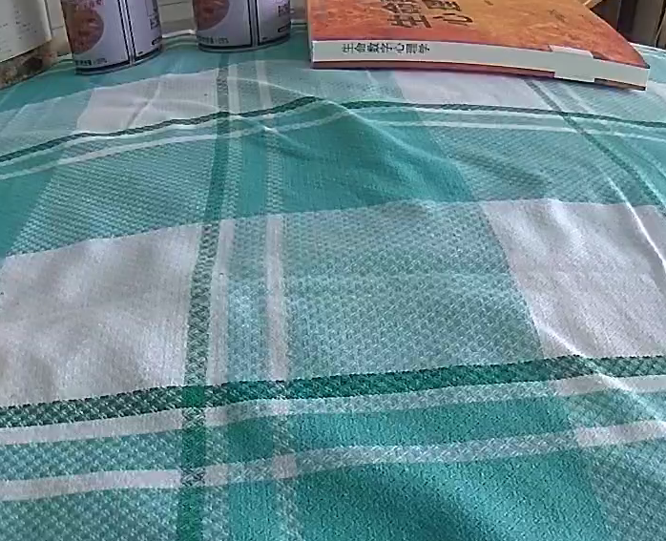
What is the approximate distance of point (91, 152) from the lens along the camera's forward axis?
25.6 centimetres

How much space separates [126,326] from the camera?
6.31 inches

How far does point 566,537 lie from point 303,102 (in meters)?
0.23

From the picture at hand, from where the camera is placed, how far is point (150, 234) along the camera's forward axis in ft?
0.65

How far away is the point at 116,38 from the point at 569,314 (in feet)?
1.06

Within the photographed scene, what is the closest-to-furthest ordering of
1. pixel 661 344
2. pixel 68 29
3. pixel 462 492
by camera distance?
1. pixel 462 492
2. pixel 661 344
3. pixel 68 29

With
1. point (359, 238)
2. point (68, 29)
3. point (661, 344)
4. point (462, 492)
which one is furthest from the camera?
point (68, 29)

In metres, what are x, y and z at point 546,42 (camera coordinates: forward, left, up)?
(0.318, -0.122, 0.143)

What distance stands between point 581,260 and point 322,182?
0.314ft

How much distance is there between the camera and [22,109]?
12.67 inches

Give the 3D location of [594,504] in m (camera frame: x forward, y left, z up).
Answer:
(0.115, -0.060, -0.050)

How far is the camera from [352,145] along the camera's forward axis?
0.24 m

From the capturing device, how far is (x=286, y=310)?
0.16m

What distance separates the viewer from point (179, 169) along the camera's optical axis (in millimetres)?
235

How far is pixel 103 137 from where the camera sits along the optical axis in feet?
0.88

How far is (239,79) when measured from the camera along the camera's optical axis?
1.028 ft

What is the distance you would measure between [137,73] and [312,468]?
30.1 centimetres

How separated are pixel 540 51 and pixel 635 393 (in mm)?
240

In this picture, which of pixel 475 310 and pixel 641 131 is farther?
pixel 641 131

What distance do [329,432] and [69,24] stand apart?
1.136 ft

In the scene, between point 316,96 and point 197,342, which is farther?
point 316,96

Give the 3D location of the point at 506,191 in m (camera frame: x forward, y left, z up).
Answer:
(0.214, -0.064, 0.032)

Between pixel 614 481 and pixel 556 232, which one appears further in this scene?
pixel 556 232
